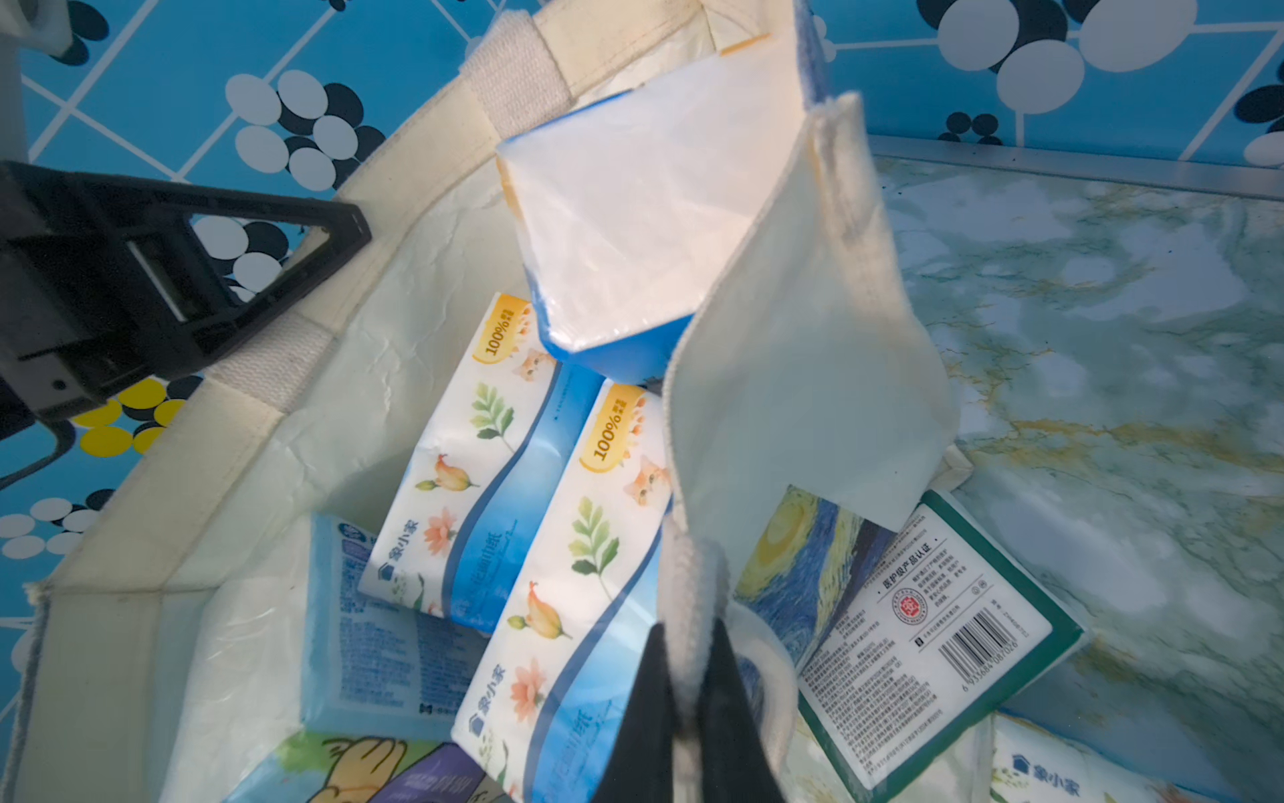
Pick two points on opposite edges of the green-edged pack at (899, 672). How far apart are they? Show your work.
Physical size ≈ 13.8 cm
Edge pixels: (823, 751), (1012, 559)
Apparent size = sqrt((1012 - 823)^2 + (751 - 559)^2) = 269 px
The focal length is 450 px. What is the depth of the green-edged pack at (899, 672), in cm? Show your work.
Depth = focal length * physical size / apparent size = 450 * 13.8 / 269 = 23.1 cm
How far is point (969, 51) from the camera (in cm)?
35.7
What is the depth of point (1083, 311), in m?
0.308
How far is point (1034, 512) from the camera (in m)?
0.280
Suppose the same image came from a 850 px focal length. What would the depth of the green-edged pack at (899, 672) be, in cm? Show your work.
Depth = focal length * physical size / apparent size = 850 * 13.8 / 269 = 43.6 cm
